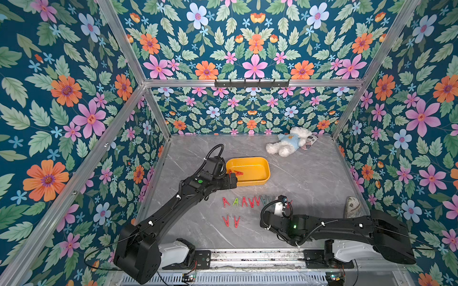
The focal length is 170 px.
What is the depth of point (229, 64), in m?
0.883
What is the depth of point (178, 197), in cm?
50.5
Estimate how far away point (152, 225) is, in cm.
43.6
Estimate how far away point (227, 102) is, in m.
1.067
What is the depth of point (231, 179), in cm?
75.2
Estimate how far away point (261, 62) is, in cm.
88.1
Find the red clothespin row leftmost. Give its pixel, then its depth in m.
(225, 201), 0.919 m
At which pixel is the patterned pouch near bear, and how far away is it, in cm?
(311, 139), 115.9 cm
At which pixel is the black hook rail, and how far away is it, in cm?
(231, 84), 93.8 cm
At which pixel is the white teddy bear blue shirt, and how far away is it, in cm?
(288, 143), 108.0 cm
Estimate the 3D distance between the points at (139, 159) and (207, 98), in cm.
51.4
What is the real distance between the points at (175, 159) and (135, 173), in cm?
23.9
